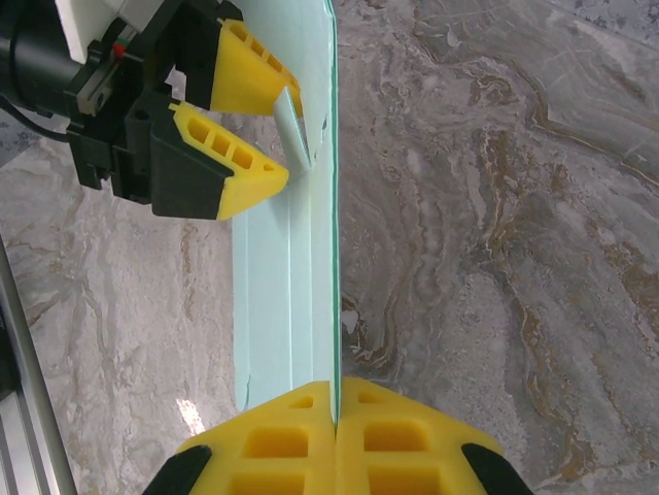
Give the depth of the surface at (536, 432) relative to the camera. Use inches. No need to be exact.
About 12 inches from the camera.
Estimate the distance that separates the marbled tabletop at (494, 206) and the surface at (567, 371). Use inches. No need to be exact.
My estimate is 6 inches.
